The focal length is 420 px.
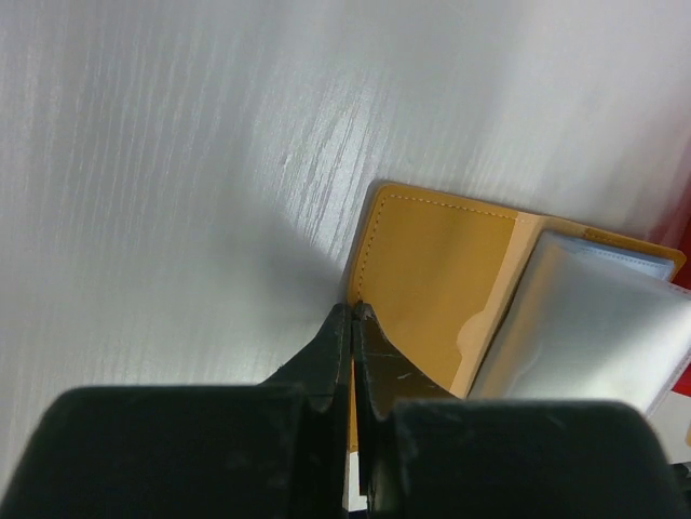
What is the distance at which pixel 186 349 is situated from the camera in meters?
0.14

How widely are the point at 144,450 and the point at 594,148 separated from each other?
0.601 feet

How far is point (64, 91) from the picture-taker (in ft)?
0.31

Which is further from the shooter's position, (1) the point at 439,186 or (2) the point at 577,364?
(2) the point at 577,364

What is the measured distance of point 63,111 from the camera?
0.10 m

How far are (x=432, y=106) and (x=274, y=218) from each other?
0.06 m

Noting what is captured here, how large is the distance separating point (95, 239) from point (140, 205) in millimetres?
15

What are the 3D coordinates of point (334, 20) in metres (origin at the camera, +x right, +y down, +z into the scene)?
(-0.004, -0.063, 0.110)

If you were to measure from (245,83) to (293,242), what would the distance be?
0.05 meters

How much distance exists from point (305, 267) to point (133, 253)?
0.05 metres

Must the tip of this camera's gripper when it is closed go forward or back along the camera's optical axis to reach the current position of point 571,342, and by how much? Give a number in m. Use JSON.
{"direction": "forward", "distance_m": 0.022}

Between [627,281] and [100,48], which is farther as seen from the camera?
[627,281]

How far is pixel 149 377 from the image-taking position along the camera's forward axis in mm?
134

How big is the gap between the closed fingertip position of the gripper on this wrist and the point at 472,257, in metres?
0.05

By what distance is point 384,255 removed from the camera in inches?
5.72

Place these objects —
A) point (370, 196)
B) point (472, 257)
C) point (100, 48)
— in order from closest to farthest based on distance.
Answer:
point (100, 48)
point (370, 196)
point (472, 257)

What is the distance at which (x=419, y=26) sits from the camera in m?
0.12

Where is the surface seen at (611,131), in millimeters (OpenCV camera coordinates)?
(102, -51, 164)

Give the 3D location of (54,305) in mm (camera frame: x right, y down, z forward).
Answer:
(-81, 12, 114)

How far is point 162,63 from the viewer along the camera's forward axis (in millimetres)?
100

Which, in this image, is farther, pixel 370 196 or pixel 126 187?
pixel 370 196

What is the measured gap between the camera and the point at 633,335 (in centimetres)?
16.5

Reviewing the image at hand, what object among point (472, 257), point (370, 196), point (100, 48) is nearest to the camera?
point (100, 48)

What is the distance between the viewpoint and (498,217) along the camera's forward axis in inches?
6.21

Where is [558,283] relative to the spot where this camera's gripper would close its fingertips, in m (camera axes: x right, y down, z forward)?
(0.083, -0.010, 0.020)

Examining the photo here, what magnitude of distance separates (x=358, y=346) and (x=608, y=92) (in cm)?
13.6

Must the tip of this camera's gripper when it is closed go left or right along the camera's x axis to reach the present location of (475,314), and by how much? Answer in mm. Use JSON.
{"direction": "right", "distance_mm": 51}
